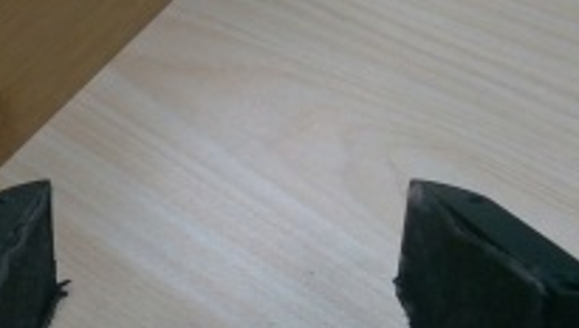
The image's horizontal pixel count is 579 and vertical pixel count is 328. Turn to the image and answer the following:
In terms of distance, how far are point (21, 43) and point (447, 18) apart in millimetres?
140

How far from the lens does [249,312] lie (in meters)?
0.147

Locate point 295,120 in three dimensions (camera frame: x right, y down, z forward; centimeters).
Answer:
(0.1, -1.3, 18.3)

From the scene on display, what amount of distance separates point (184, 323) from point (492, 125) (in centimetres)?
10.7

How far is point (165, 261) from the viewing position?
15.1 cm

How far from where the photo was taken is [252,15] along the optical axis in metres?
0.206

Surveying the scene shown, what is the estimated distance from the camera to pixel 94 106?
0.575 ft

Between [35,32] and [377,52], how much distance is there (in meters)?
0.107

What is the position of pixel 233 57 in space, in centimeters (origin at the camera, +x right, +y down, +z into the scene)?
(-1.8, -3.3, 19.4)

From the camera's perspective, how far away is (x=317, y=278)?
155 mm

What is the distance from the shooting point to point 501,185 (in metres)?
0.179

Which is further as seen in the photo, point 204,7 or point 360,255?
point 204,7

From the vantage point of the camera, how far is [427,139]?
18.5 cm

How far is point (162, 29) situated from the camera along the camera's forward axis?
0.197m

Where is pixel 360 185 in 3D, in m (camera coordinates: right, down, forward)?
(0.018, 0.006, 0.173)

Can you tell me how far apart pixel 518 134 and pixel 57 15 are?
13.3 centimetres

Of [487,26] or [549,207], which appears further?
[487,26]

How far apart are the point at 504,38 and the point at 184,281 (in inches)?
5.27

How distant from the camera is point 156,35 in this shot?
0.640 ft

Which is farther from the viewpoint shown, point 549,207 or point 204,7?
point 204,7
